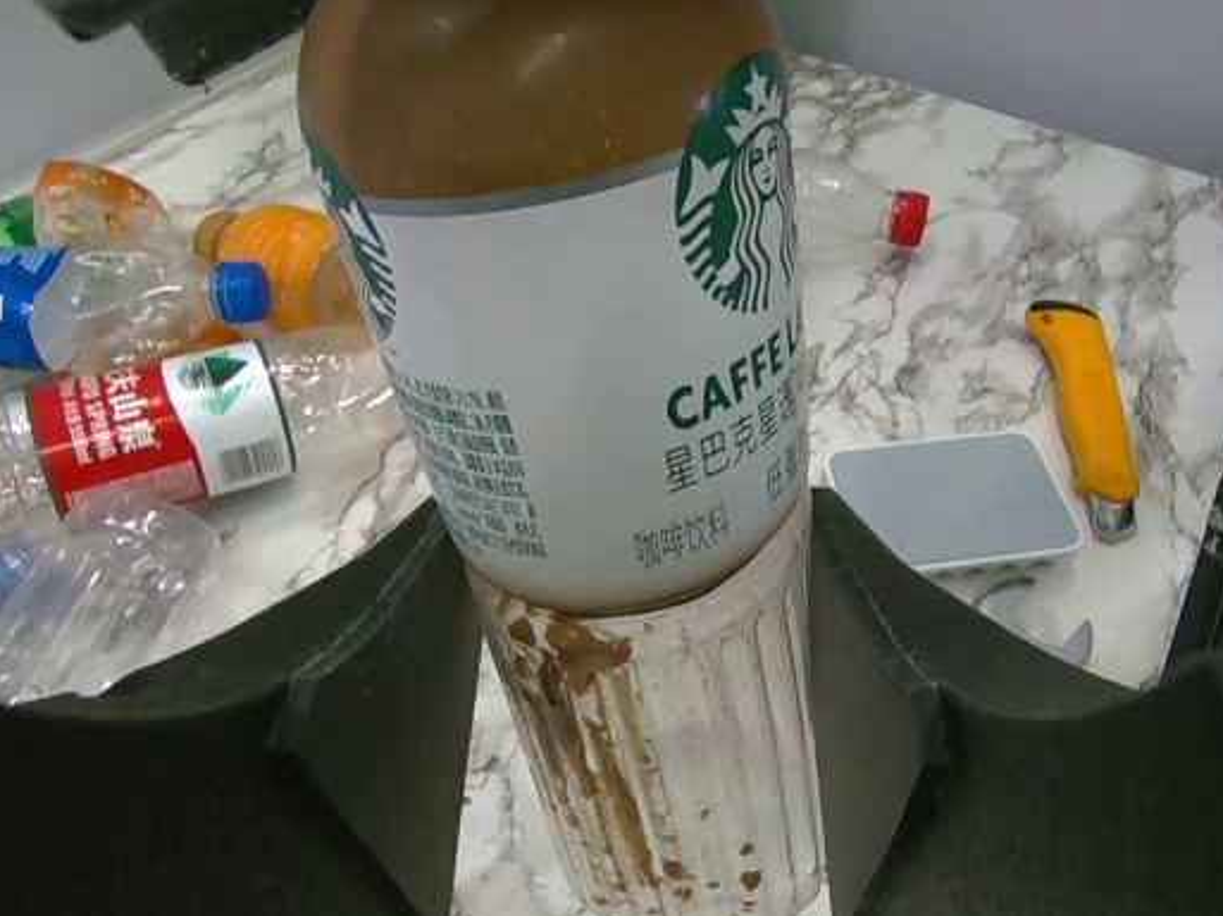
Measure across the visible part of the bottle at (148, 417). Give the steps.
Real span ≈ 5.6 cm
Endpoints: (138, 369), (166, 500)
Apparent span = sqrt((166 - 138)^2 + (500 - 369)^2) = 134 px
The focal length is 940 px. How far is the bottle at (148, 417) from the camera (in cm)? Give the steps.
Distance from the camera = focal length * real span / apparent span = 940 * 5.6 / 134 = 39.3 cm
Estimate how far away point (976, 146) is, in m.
0.658
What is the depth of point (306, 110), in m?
0.092
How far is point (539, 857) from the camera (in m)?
0.330
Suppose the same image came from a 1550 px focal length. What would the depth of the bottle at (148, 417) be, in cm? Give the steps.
Distance from the camera = focal length * real span / apparent span = 1550 * 5.6 / 134 = 64.8 cm
